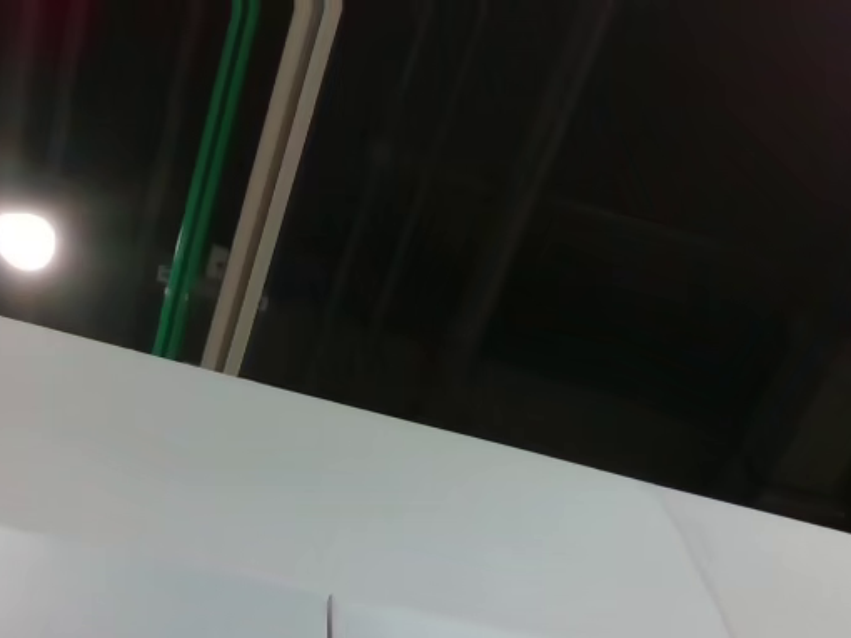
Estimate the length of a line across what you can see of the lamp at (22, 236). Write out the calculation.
Real span ≈ 14.8 cm
Endpoints: (22, 209), (22, 271)
Span in pixels = 271 − 209 = 62 px
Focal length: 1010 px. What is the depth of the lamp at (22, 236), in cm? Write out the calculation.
Depth = focal length × real span ÷ span in pixels = 1010 × 14.8 ÷ 62 = 241.1 cm
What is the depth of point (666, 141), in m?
2.31
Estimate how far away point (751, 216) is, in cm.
242.6
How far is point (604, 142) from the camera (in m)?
2.30
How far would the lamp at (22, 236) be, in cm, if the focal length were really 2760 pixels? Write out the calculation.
Depth = focal length × real span ÷ span in pixels = 2760 × 14.8 ÷ 62 = 658.8 cm
